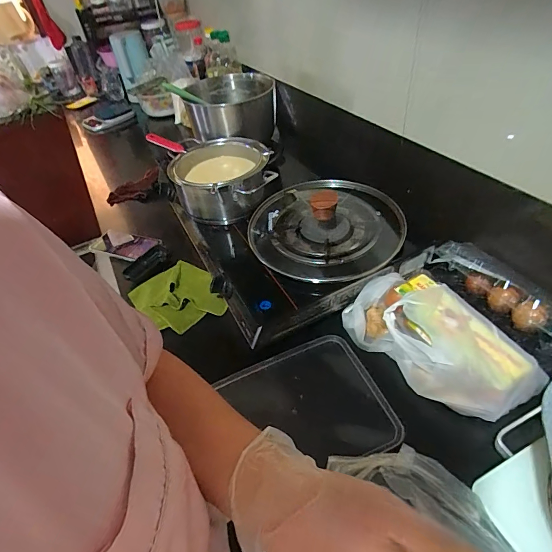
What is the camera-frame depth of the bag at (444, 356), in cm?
54.8
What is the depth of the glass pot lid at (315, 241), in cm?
66.8
